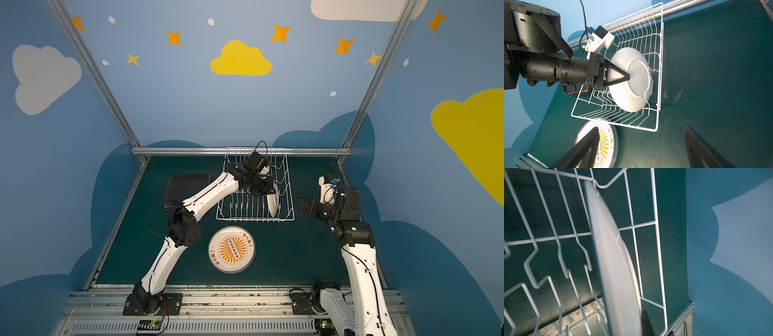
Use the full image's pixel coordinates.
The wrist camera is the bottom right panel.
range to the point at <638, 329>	2.5 inches.
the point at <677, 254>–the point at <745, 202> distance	10.0 inches.
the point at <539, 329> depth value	6.2 inches.
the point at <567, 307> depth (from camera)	7.0 inches.
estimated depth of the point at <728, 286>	16.1 inches.
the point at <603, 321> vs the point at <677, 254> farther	The point at <677, 254>.
